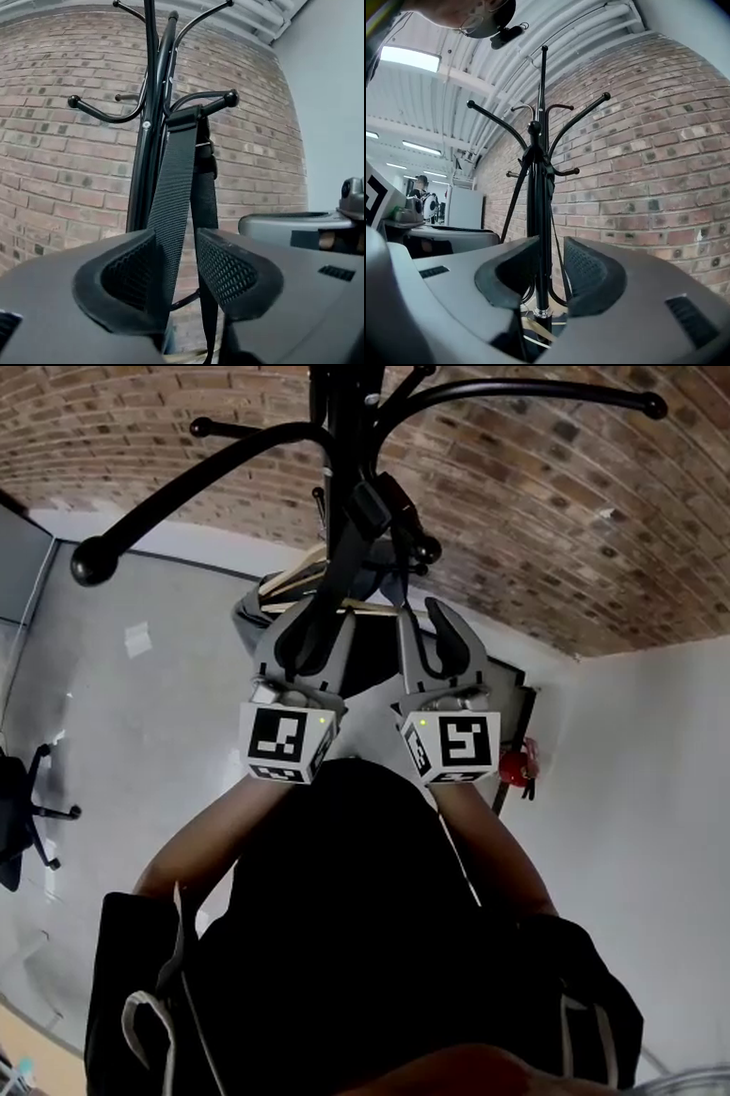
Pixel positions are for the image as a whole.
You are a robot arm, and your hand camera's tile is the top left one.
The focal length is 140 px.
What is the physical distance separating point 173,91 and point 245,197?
56.9 centimetres

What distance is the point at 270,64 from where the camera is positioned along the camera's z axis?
2.611 ft

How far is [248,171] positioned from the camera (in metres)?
0.610

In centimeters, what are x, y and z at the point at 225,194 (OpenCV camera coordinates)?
(17.5, 5.2, 56.7)

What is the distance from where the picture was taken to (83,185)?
43.1cm

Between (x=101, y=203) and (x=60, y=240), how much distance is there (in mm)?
209

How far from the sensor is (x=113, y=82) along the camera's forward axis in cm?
47.6

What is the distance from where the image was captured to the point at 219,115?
0.596 meters

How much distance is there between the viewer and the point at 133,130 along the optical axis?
0.489 metres

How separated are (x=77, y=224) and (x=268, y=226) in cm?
53.6

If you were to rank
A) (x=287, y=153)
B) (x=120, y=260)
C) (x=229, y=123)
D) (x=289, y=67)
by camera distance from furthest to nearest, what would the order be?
(x=289, y=67) → (x=287, y=153) → (x=229, y=123) → (x=120, y=260)

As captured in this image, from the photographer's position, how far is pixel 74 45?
42.4 cm

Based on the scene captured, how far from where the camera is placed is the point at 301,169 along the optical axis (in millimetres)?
727

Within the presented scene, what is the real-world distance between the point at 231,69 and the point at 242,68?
0.356 feet

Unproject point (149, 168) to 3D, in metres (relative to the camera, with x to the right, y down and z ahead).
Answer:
(-0.043, -0.017, 0.183)

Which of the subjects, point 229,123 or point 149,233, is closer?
point 149,233

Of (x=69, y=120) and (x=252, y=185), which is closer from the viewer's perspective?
(x=69, y=120)

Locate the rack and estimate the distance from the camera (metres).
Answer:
(216, 105), 0.158 metres
